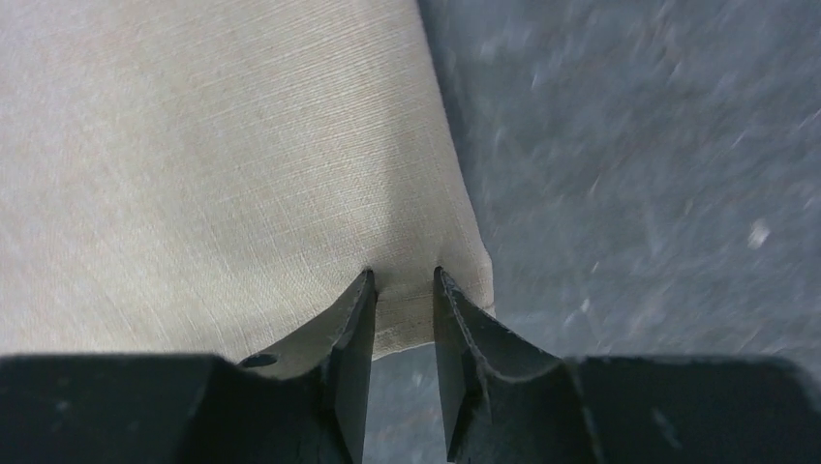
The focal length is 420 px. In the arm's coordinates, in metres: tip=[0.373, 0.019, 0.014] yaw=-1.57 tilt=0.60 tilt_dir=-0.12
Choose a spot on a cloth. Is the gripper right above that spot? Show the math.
Cloth: pixel (229, 166)
Going straight down, the gripper lands at: (403, 277)
Gap right in the picture ≈ -0.057 m
Gap up in the picture ≈ 0.040 m
Picture right, in the arm's axes = (cos(yaw), sin(yaw)) = (cos(-1.57), sin(-1.57)) = (0.001, -1.000)
Picture up, in the arm's axes = (-sin(yaw), cos(yaw)) = (1.000, 0.001)
Move = gap right × picture right + gap up × picture up = -0.057 × (0.001, -1.000) + 0.040 × (1.000, 0.001) = (0.040, 0.057) m
Target = tip + move = (0.373, 0.019) + (0.040, 0.057) = (0.413, 0.076) m
Length of the move = √(0.040² + 0.057²) = 0.070 m
Lined up (within 0.02 m)? 0.070 ≥ 0.02, so no
